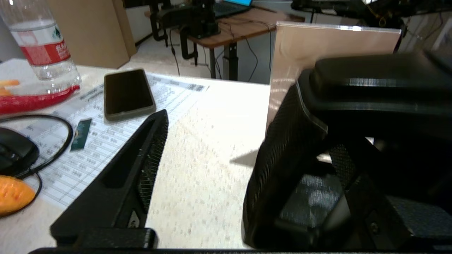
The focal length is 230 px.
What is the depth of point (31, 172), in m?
0.27
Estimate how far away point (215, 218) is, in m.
0.23
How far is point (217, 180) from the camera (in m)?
0.26
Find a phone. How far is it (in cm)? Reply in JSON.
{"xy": [129, 102], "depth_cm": 38.0}
